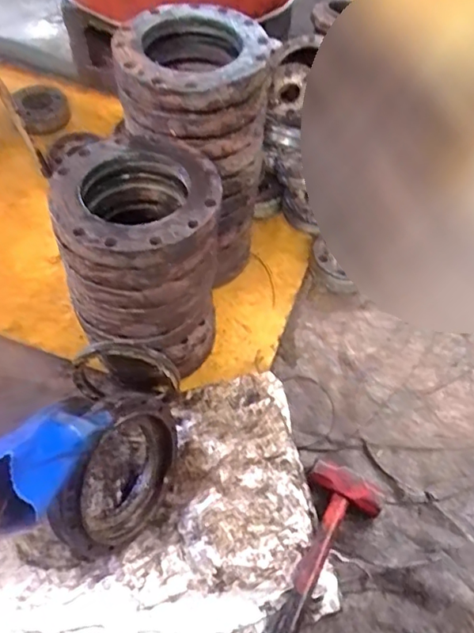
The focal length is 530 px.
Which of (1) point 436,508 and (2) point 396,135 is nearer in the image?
(1) point 436,508

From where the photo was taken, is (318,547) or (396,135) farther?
(396,135)

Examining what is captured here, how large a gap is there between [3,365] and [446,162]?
91.3cm

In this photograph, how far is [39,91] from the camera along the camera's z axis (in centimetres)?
119.6

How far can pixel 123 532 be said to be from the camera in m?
0.704

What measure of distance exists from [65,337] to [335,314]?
474 mm

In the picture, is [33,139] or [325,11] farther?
[325,11]

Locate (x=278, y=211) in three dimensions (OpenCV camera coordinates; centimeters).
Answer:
(8.2, -20.9, 104.0)

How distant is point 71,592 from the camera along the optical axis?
669 millimetres

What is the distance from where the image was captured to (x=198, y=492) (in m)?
0.760

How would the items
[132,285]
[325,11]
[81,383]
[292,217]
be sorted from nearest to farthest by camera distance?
1. [132,285]
2. [81,383]
3. [292,217]
4. [325,11]

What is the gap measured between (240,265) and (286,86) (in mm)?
391

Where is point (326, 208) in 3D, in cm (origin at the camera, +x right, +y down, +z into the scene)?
(17.0, -20.4, 99.1)

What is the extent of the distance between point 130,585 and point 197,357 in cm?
31.9

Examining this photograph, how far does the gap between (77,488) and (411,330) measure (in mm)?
612

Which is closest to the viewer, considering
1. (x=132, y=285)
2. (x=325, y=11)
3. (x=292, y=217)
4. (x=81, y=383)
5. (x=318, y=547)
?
(x=132, y=285)

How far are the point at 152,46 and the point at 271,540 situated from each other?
0.681 metres

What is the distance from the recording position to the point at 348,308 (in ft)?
3.120

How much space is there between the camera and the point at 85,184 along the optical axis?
0.648m

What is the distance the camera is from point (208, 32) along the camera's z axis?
73.5cm

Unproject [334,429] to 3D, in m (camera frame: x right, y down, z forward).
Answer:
(0.152, 0.176, 0.823)

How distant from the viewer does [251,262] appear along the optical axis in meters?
0.990

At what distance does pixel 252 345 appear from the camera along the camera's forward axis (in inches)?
35.32
